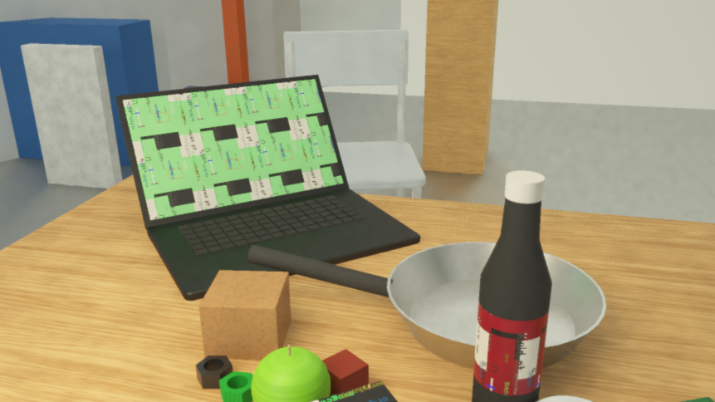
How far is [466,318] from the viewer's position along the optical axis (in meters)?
0.74

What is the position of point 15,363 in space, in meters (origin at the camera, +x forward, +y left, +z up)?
(0.674, 0.360, -0.171)

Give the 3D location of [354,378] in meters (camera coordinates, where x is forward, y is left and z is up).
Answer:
(0.602, 0.003, -0.167)

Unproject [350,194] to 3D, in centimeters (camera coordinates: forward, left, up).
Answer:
(108.9, 1.1, 1.1)

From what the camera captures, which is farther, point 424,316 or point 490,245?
point 490,245

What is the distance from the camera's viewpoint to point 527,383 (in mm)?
555

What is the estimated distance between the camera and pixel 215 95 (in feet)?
3.48

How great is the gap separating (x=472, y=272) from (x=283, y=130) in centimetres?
43.9

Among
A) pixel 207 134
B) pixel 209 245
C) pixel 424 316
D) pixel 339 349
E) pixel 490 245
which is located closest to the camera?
pixel 339 349

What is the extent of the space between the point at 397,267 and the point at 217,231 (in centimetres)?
31.5

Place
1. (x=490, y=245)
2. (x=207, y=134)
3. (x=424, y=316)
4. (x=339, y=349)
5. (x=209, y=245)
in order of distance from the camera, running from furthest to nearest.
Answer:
(x=207, y=134) → (x=209, y=245) → (x=490, y=245) → (x=424, y=316) → (x=339, y=349)

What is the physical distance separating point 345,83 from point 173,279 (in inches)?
58.11

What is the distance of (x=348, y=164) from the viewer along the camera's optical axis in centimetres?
206.4

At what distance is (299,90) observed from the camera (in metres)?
1.12

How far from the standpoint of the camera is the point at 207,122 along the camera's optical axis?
41.13 inches

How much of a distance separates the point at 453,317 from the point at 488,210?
1.139ft

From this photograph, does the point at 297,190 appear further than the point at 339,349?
Yes

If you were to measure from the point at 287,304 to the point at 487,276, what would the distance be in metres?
0.27

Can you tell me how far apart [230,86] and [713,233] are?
79.3 centimetres

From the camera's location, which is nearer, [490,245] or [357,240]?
[490,245]

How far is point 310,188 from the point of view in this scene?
3.580ft

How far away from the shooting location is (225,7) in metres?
2.73

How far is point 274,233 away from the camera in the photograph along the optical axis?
941 mm
